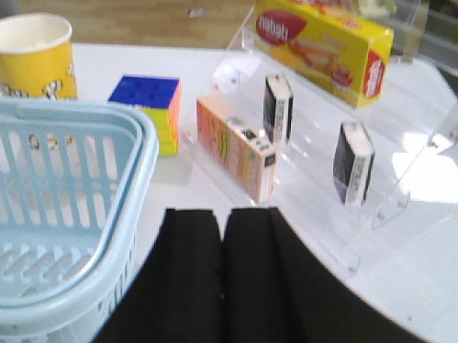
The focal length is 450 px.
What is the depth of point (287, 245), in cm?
9.7
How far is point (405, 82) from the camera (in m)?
0.847
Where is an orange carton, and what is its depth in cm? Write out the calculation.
Location: (336, 48)
Edge pixels: (303, 76), (333, 5)
Size in pixels = √((333 - 303)² + (76 - 5)²) = 77 px
Actual size ≈ 8.9 cm
Depth = focal length · actual size / size in pixels = 450 · 8.9 / 77 = 52.0 cm
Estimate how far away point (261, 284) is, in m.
0.087
